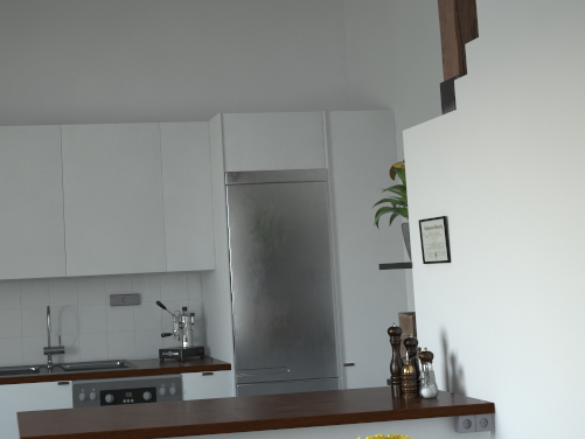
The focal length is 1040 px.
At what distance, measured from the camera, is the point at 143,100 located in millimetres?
6663

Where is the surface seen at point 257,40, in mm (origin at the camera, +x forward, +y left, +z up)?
(6905, 234, 1199)

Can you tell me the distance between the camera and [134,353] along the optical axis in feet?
21.5

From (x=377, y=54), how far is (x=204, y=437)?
354 centimetres

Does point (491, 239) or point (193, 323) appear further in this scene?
point (193, 323)

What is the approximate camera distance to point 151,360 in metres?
6.43

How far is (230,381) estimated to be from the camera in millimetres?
5946

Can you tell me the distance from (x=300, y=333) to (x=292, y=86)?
70.4 inches

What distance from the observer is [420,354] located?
4.07m

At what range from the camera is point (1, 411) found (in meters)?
5.58

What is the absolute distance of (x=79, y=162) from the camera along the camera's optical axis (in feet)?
19.9

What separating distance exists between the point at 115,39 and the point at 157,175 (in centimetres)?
107

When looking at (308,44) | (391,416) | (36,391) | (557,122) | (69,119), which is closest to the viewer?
(557,122)

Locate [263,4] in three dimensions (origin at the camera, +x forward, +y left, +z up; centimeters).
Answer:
(693, 20, 145)

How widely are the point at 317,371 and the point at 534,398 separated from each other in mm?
2592

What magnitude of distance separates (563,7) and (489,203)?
80cm

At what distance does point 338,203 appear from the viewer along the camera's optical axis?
6.19m

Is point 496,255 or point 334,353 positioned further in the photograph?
point 334,353

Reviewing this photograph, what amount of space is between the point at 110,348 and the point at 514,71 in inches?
147

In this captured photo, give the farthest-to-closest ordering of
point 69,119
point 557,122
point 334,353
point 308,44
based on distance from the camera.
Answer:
point 308,44
point 69,119
point 334,353
point 557,122

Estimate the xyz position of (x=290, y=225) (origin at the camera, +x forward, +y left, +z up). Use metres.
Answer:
(6.07, 0.02, -0.04)

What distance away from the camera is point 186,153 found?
6.25 m

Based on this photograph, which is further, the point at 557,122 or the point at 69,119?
the point at 69,119
